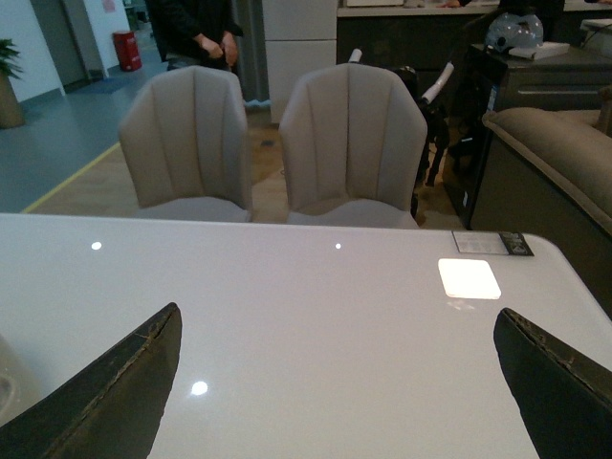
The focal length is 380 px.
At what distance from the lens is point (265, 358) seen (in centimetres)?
51.5

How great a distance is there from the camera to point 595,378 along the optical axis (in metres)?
0.07

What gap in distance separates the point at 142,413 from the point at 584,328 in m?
0.66

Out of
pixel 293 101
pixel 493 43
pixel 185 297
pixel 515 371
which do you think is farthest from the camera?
pixel 493 43

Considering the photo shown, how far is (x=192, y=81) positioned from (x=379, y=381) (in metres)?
0.99

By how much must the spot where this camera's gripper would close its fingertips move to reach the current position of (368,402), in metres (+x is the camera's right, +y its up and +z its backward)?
(0.068, -0.181, -0.359)

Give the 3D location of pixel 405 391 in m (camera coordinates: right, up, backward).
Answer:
(0.124, -0.196, -0.471)

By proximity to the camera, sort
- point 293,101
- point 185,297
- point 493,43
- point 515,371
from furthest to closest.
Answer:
point 493,43, point 293,101, point 185,297, point 515,371

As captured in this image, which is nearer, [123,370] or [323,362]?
[123,370]

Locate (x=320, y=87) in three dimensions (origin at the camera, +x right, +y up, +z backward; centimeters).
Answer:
(4.2, 42.2, -109.4)

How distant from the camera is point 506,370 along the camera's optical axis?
9.7 centimetres

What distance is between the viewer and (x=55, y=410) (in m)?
0.06

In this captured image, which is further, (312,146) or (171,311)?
(312,146)

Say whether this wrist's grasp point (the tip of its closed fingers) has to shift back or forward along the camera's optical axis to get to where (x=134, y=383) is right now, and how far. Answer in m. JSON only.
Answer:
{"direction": "back", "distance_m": 0.024}

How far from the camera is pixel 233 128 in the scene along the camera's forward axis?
3.667 feet

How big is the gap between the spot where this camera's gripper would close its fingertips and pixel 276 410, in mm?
398

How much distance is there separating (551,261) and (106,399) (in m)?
0.79

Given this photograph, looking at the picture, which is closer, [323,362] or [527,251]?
[323,362]

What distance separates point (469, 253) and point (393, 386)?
34.1cm

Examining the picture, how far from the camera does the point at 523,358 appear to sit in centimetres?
8.8

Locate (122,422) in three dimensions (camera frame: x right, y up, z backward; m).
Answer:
(-0.036, -0.037, -0.074)

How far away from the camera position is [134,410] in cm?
7.7

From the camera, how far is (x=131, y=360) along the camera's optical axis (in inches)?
3.01

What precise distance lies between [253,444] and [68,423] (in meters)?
0.41

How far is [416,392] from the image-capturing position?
470mm

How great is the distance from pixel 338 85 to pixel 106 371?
3.709ft

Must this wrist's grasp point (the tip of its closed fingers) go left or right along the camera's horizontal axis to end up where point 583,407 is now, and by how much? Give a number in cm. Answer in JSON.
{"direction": "right", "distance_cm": 4.5}
